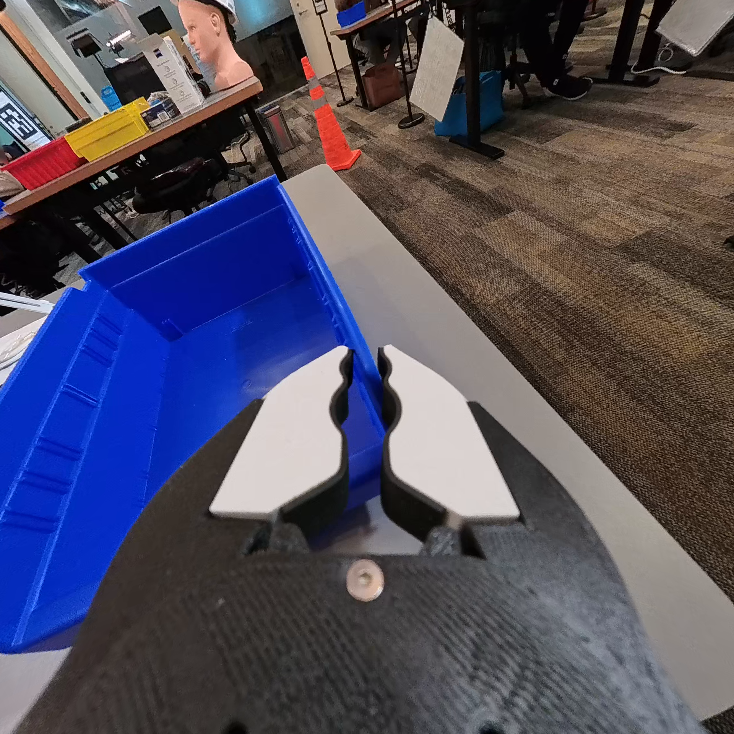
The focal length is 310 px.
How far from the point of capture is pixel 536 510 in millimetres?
66

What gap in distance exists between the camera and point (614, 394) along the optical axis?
0.86m

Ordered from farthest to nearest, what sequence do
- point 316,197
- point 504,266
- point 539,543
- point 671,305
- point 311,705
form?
point 504,266
point 671,305
point 316,197
point 539,543
point 311,705

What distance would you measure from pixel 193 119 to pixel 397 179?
1.32 metres

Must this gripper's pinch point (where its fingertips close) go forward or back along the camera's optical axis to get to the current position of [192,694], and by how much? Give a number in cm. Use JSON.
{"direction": "back", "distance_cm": 10.7}

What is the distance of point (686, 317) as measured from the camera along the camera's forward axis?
3.065ft

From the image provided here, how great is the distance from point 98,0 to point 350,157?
5.44m

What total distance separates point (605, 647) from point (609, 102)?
2918 millimetres

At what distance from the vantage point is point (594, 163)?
1570 mm

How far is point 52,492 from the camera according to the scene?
0.610 ft

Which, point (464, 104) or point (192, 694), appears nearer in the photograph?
point (192, 694)

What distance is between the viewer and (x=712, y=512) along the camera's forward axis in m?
0.66

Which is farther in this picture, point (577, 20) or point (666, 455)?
point (577, 20)

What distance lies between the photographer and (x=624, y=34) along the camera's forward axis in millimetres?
1874

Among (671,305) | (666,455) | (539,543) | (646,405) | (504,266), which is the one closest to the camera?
(539,543)

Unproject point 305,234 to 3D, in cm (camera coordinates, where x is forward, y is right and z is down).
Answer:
(20.8, -4.1, -8.9)

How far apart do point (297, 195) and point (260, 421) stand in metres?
0.56

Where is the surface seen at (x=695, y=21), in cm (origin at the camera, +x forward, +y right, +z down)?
(170.1, 181.3, -190.8)

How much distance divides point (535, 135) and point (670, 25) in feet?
2.87

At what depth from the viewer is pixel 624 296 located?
104.2 centimetres

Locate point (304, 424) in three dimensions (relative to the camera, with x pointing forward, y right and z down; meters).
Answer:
(0.087, -0.018, 0.016)

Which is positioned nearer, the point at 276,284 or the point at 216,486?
the point at 216,486

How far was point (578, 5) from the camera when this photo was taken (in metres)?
1.85

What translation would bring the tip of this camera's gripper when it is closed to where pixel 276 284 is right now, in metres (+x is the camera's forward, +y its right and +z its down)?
(0.213, -0.105, -0.090)

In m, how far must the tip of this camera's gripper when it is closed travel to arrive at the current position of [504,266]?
1.36

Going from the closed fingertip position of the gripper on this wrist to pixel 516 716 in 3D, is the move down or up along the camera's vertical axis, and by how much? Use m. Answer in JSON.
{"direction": "down", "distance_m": 0.050}

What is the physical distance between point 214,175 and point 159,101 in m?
0.53
